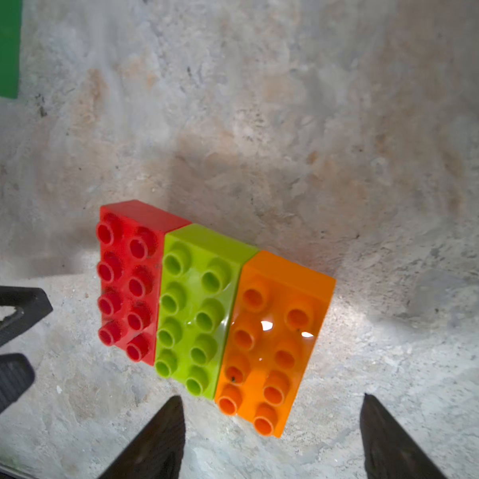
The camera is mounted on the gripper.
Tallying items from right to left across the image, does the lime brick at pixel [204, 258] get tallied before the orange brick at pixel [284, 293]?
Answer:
no
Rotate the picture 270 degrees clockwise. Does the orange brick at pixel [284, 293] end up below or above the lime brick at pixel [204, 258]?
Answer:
above
